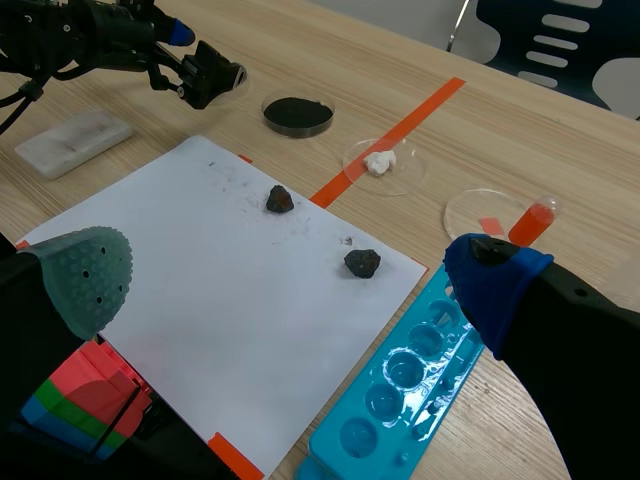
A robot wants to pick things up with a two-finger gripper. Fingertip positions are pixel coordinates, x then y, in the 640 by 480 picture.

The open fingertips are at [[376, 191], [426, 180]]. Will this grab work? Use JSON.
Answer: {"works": false, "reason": "misses"}

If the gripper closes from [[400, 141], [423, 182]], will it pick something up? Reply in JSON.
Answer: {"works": false, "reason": "misses"}

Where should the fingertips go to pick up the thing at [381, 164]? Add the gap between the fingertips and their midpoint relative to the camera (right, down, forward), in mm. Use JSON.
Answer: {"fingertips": [[353, 161], [404, 170]], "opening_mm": 55, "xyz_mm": [57, -78, 423]}

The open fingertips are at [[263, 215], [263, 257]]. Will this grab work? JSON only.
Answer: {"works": false, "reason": "misses"}

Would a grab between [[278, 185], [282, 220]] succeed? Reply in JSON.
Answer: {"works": true}

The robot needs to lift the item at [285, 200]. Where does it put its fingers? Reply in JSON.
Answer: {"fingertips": [[261, 214], [295, 194]]}

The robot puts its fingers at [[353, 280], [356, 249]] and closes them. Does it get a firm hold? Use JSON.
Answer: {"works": true}

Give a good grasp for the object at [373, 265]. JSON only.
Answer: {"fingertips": [[361, 247], [362, 285]]}

